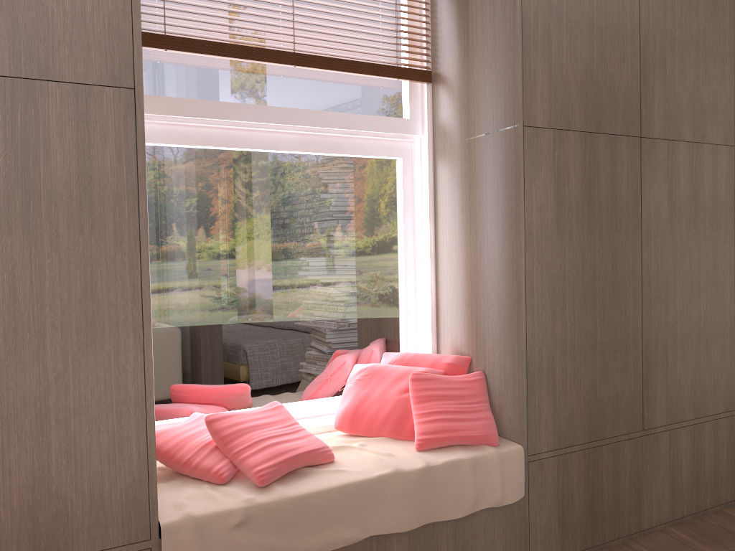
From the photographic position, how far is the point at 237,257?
8.91ft

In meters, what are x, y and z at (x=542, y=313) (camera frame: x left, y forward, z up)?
(-0.71, 2.58, -0.16)

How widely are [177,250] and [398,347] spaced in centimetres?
114

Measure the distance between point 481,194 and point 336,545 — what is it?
1.51 m

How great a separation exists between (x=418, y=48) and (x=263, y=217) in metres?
1.11

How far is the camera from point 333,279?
2.93 m

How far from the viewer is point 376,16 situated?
116 inches

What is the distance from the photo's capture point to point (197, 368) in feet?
8.68

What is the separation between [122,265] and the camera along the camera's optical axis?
1.82 m

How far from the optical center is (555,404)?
8.60 ft

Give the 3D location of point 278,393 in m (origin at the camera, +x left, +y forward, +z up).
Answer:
(0.39, 2.82, -0.52)

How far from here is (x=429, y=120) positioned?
119 inches

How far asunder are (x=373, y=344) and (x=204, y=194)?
1048mm

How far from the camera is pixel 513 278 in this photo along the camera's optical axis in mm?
2558

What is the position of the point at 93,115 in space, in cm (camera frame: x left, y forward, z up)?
(77, 178, 45)

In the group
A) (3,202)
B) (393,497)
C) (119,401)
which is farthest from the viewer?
(393,497)

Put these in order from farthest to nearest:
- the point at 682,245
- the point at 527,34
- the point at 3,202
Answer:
the point at 682,245
the point at 527,34
the point at 3,202

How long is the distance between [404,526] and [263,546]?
0.52 meters

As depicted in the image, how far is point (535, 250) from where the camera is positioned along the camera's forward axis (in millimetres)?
2552

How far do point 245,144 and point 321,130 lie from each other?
35 centimetres

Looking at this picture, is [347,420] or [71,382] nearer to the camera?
[71,382]

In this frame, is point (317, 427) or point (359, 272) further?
point (359, 272)

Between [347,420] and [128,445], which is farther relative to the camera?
[347,420]
